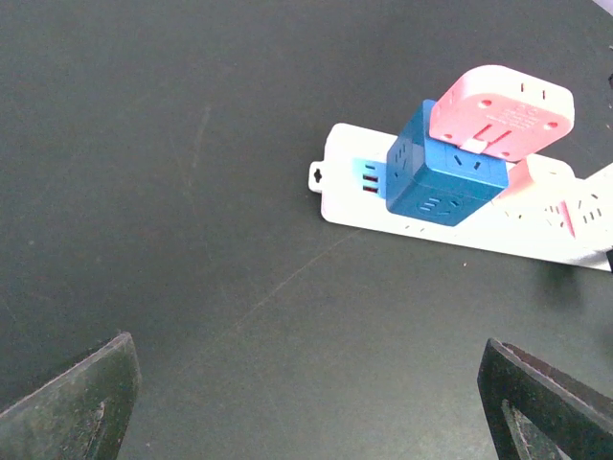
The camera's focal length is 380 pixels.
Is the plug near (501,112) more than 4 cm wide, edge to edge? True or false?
true
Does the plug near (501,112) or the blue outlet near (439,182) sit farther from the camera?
the blue outlet
